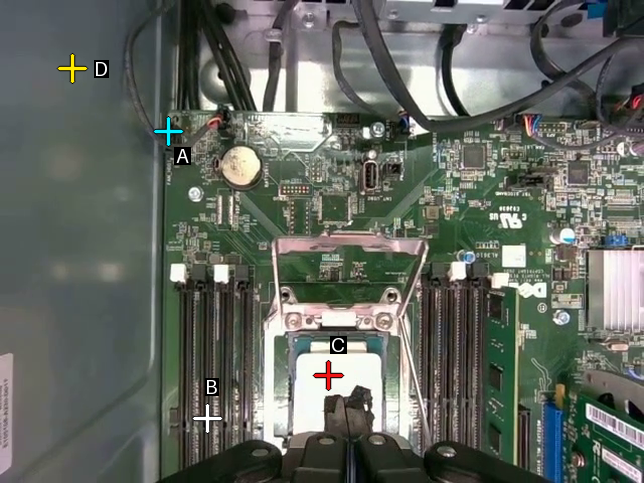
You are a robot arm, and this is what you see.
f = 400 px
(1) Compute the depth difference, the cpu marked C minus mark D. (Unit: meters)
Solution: 0.070 metres
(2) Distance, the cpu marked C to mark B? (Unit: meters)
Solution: 0.067 metres
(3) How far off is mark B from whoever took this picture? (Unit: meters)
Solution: 0.205 metres
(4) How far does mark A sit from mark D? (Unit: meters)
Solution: 0.070 metres
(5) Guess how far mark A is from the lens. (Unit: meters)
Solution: 0.203 metres
